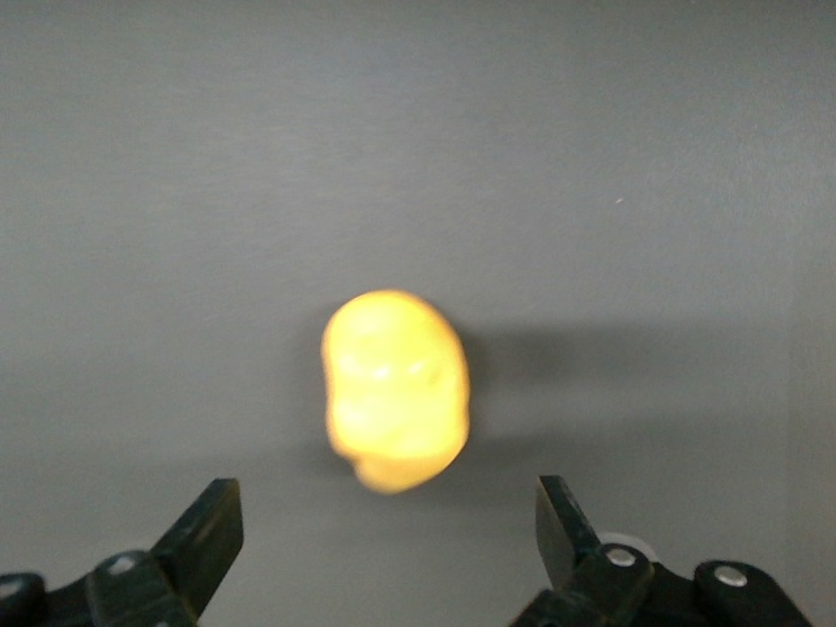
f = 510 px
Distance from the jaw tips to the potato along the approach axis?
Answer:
6.2 centimetres
